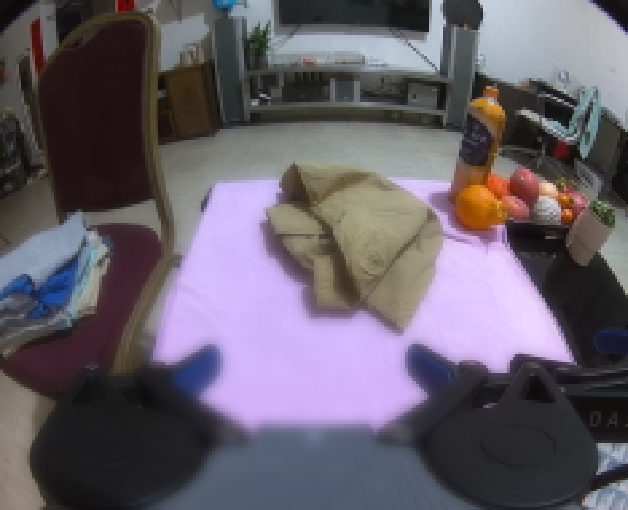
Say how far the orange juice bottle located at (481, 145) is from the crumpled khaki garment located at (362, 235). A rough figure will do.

14 inches

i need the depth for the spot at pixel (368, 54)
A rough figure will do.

72 inches

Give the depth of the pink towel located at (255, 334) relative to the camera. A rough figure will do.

16 inches

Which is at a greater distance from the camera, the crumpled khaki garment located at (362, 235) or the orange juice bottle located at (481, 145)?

the orange juice bottle

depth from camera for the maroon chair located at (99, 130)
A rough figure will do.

17 inches

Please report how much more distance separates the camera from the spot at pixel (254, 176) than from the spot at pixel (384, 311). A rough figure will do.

44 inches

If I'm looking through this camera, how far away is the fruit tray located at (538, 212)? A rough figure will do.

21 inches

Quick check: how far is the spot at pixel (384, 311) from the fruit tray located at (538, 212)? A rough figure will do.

20 inches

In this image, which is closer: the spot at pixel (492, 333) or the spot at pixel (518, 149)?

the spot at pixel (492, 333)

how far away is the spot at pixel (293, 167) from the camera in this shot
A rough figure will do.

21 inches

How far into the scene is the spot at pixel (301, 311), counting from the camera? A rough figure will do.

17 inches

